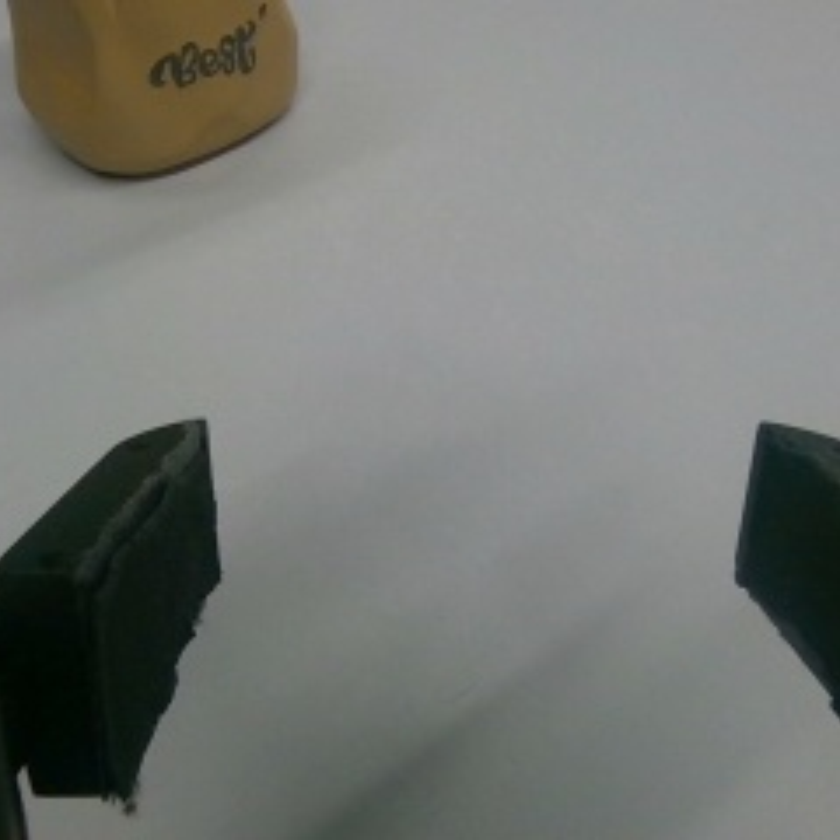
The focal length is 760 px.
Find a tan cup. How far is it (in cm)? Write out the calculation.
Location: (152, 78)
Opposite edges: (19, 87), (295, 87)
Size in pixels = 295 - 19 = 276 px
Actual size ≈ 8.0 cm
Depth = focal length * actual size / size in pixels = 760 * 8.0 / 276 = 22.0 cm
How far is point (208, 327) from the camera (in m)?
0.201
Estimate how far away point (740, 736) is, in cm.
14.5
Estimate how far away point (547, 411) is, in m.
0.188
